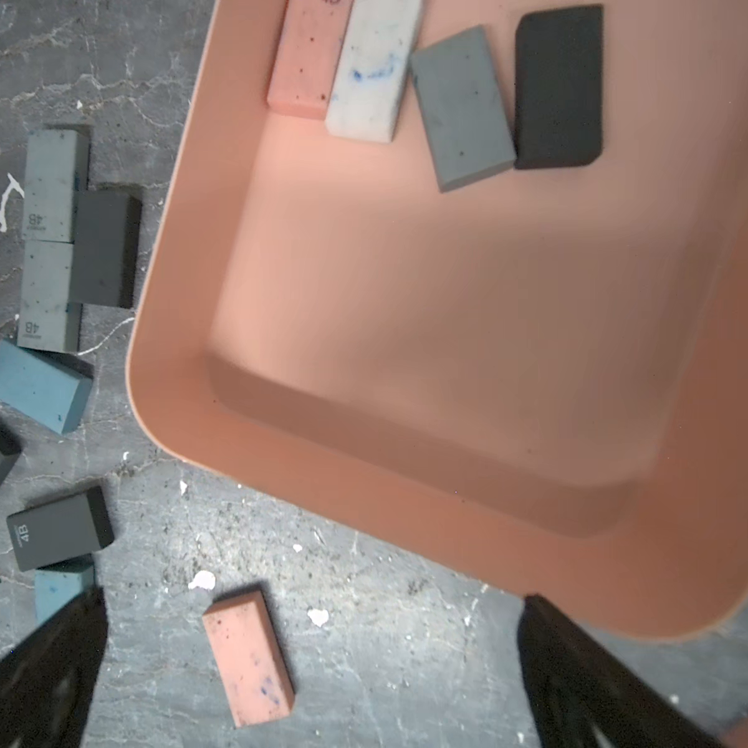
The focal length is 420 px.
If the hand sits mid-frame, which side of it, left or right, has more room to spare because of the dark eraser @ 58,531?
right
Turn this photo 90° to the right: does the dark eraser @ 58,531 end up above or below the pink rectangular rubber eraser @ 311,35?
above
